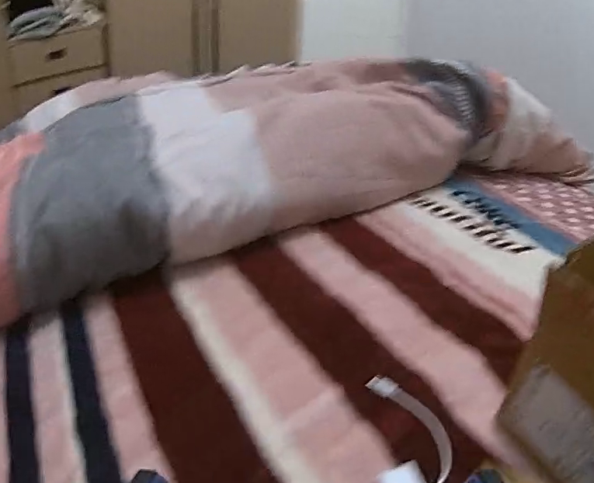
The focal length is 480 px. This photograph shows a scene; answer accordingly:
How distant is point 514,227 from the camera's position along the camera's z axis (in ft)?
2.296

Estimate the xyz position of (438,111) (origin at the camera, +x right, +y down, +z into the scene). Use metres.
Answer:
(0.241, -0.237, 0.793)

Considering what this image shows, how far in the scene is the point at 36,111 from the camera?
3.322 feet

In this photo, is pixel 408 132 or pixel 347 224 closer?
pixel 347 224

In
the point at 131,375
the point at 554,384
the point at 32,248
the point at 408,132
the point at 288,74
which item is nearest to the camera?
the point at 554,384

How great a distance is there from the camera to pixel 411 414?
1.184 feet

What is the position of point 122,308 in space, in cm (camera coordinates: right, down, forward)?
(-20.0, 7.0, 51.6)

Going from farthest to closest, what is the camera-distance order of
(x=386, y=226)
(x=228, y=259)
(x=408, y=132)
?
(x=408, y=132) > (x=386, y=226) > (x=228, y=259)

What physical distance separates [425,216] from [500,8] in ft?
7.064

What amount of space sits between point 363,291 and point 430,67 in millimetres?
511

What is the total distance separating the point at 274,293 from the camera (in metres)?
0.524

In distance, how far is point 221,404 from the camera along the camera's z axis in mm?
375

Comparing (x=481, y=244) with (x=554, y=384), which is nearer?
(x=554, y=384)

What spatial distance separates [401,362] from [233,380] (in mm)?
153

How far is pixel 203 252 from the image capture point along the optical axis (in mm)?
577

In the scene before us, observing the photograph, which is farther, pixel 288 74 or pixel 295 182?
pixel 288 74

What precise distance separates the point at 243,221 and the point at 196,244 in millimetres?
64

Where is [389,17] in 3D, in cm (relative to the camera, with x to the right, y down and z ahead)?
(57.3, -150.8, 286.5)

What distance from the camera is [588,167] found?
3.035ft

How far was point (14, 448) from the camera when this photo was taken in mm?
330

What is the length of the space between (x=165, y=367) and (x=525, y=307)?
389mm

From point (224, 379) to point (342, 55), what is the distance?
279.0 centimetres

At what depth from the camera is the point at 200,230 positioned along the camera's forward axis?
554 millimetres
